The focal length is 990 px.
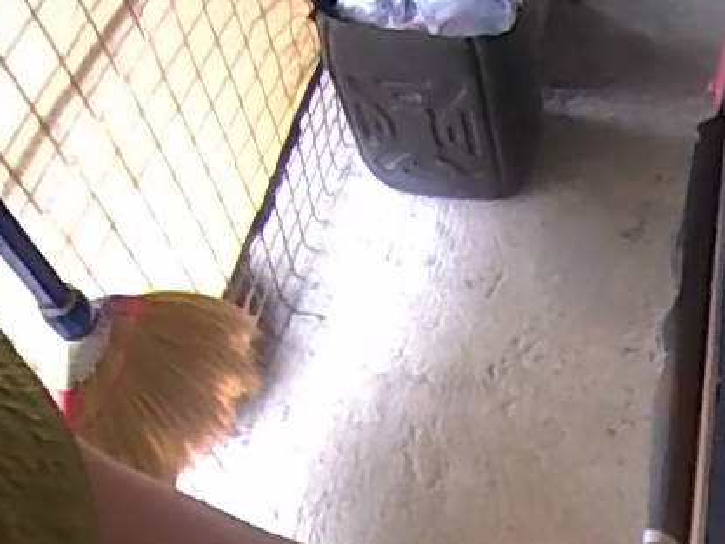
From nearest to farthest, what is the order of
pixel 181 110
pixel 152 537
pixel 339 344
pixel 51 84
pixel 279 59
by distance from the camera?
pixel 152 537 → pixel 51 84 → pixel 181 110 → pixel 279 59 → pixel 339 344

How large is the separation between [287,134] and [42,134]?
62.3 centimetres

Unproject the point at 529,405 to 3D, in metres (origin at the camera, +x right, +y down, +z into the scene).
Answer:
(0.247, 0.197, 1.467)

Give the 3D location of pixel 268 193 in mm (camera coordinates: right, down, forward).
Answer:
(-134, -113, 1447)

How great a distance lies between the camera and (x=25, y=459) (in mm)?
250

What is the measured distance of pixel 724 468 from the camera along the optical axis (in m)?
0.45

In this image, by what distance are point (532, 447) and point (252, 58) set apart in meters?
0.67

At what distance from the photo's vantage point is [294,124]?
153.7 cm

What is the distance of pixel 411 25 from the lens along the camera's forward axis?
1500 millimetres

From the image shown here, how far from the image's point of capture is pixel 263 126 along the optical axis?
55.18 inches

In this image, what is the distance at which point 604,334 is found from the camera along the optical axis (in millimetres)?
1518

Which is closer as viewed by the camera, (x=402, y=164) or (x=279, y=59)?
(x=279, y=59)

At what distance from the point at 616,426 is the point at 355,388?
39.2 centimetres

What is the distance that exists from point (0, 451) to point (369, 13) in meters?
1.32

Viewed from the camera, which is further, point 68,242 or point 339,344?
point 339,344

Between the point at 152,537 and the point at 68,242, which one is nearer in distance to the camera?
the point at 152,537

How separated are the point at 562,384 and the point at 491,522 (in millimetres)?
225

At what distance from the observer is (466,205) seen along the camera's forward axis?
1.69m

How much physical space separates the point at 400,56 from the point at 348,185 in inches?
13.83

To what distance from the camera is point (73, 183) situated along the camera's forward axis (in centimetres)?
98.5

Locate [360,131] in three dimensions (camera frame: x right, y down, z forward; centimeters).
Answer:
(-0.2, -23.0, 162.1)

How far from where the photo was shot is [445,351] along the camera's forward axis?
152.8cm

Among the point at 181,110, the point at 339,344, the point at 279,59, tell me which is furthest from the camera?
the point at 339,344
